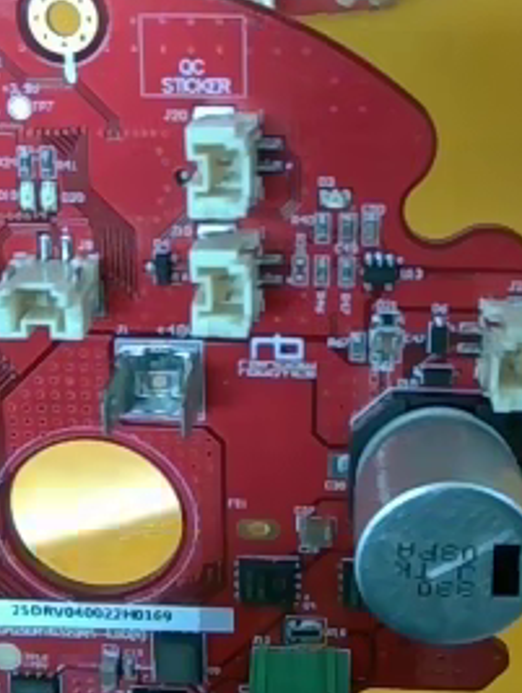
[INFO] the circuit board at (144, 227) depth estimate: 10.3cm
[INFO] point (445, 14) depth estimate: 20.0cm
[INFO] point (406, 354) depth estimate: 10.6cm
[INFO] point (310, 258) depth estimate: 10.3cm
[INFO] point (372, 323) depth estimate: 10.5cm
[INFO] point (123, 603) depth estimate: 11.9cm
